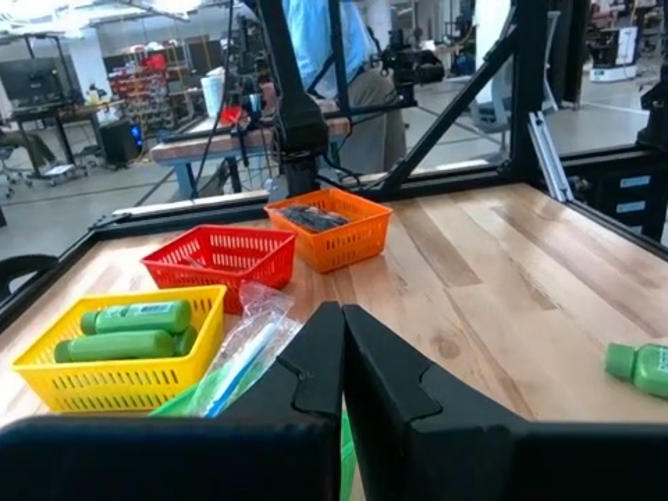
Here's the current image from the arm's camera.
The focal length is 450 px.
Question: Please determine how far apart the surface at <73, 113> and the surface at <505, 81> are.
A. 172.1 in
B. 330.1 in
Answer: A

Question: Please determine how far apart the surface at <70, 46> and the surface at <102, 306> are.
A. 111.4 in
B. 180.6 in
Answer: B

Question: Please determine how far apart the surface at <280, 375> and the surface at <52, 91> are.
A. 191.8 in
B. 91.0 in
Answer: A

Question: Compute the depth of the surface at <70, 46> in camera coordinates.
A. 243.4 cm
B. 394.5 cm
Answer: B

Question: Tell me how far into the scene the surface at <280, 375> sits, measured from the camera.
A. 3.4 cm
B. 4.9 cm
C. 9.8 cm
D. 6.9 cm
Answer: D

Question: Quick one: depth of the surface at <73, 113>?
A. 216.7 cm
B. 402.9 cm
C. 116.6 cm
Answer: B

